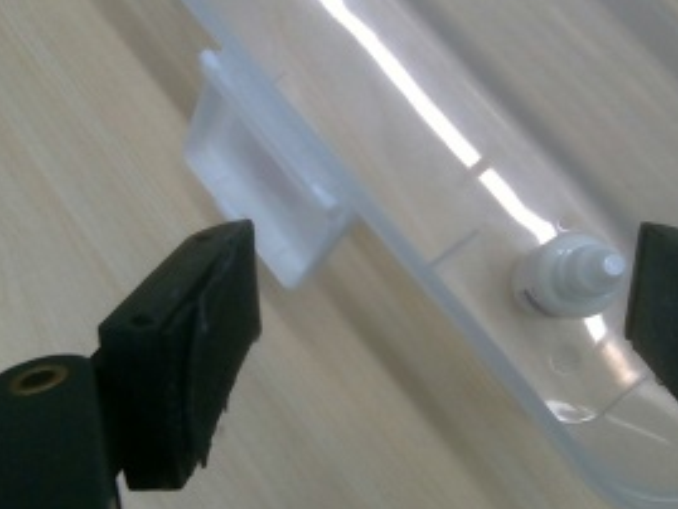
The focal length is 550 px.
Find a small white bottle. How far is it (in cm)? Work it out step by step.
Location: (573, 270)
Edges: (570, 233), (570, 316)
Size in pixels = 316 - 233 = 83 px
Physical size ≈ 2.9 cm
Depth = focal length · physical size / size in pixels = 550 · 2.9 / 83 = 19.2 cm
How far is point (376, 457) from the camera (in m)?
0.23
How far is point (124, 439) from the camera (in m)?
0.07
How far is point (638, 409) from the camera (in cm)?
23.7
